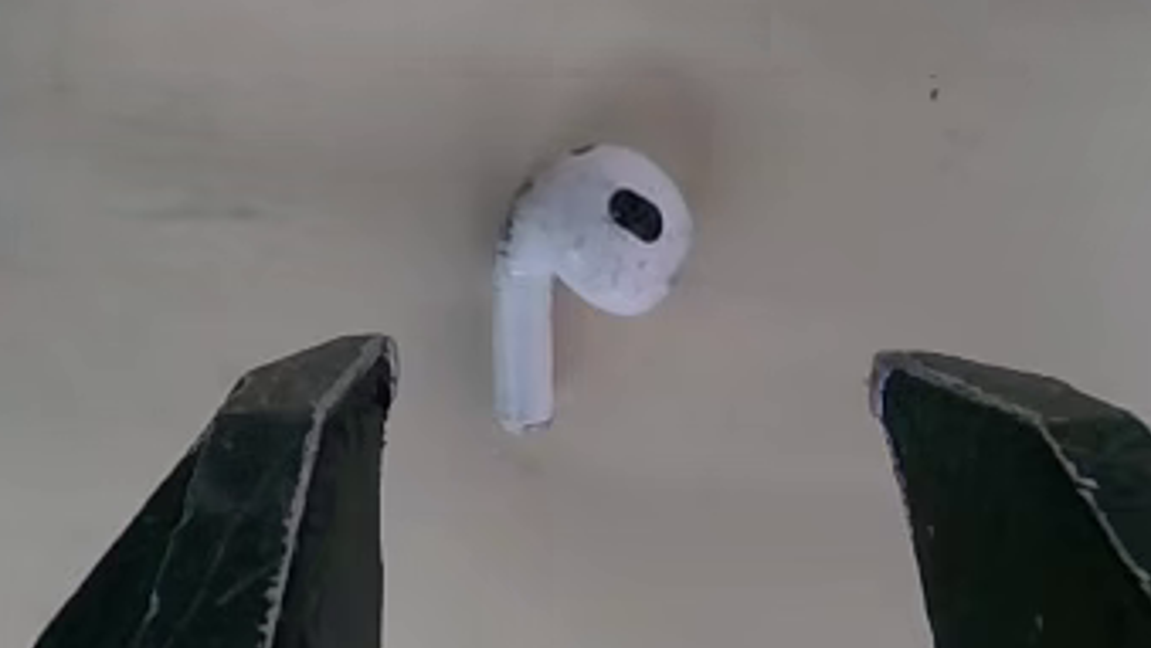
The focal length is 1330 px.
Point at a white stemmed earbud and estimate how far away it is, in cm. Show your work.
Location: (602, 215)
Endpoints: (495, 349), (661, 169)
Span in the image = √((661 − 495)² + (349 − 169)²) = 245 px
Real span ≈ 2.3 cm
Depth = focal length × real span ÷ span in the image = 1330 × 2.3 ÷ 245 = 12.5 cm
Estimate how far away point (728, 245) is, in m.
0.122
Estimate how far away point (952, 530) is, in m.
0.091
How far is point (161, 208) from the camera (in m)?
0.121
